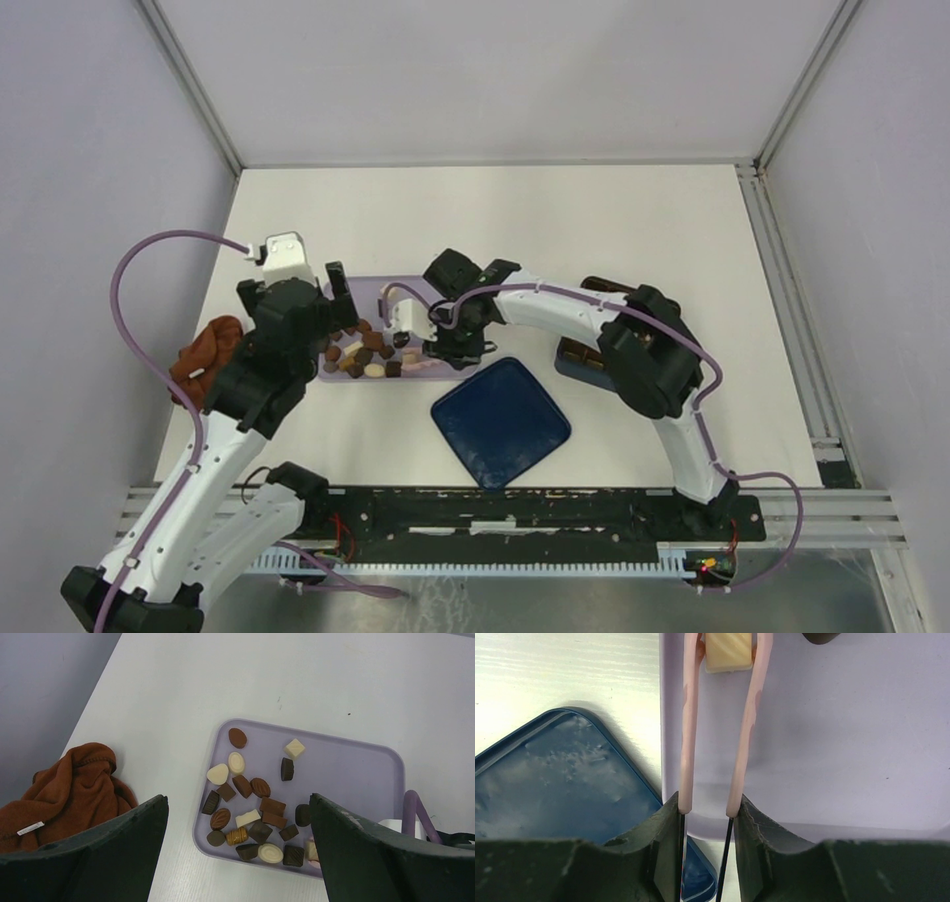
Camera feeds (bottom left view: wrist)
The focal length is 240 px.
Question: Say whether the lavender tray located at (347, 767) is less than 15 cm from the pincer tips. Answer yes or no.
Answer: no

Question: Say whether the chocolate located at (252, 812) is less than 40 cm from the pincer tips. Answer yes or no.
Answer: yes

